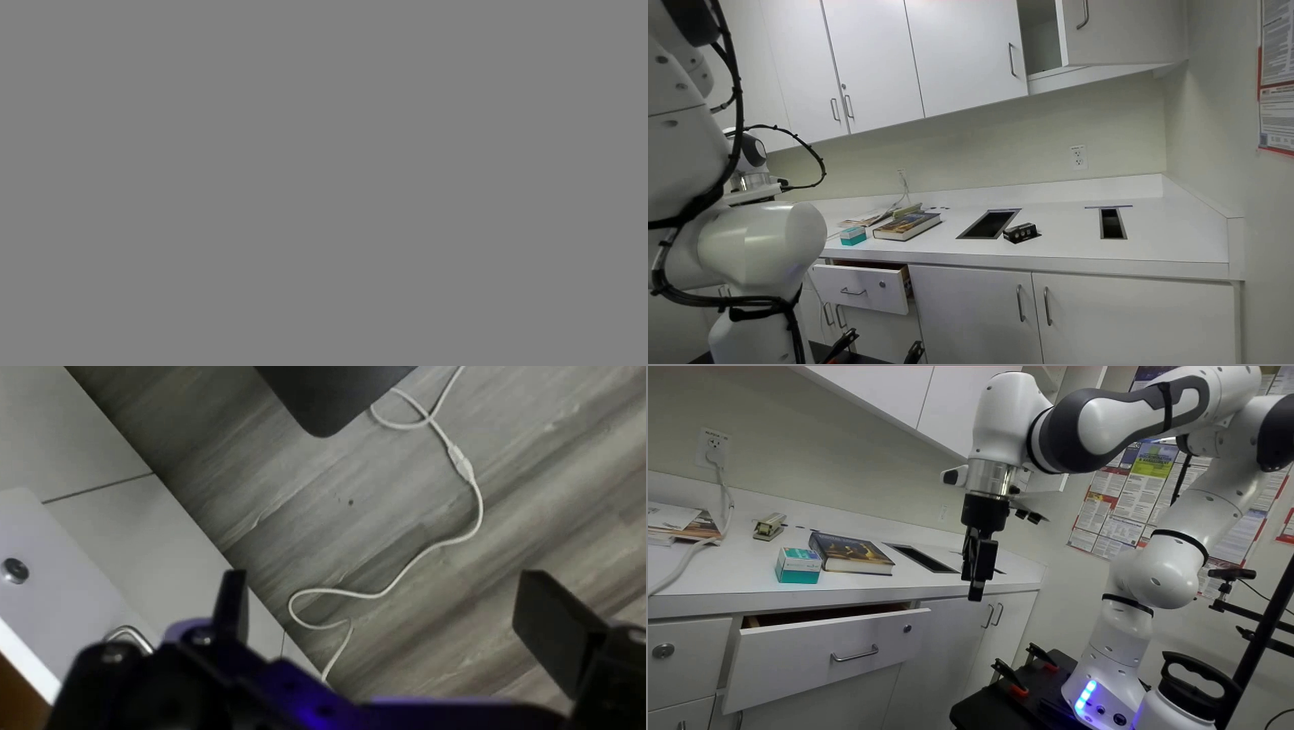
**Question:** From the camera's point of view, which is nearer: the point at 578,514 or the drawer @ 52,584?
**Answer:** drawer @ 52,584

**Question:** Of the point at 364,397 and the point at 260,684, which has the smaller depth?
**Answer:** point at 260,684

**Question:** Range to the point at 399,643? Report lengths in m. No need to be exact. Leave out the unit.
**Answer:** 1.27

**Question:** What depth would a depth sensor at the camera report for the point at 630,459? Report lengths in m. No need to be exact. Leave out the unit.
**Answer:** 1.18

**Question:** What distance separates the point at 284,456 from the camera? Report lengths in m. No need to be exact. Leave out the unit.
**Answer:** 1.14

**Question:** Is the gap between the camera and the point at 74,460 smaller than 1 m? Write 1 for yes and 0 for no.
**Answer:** 1

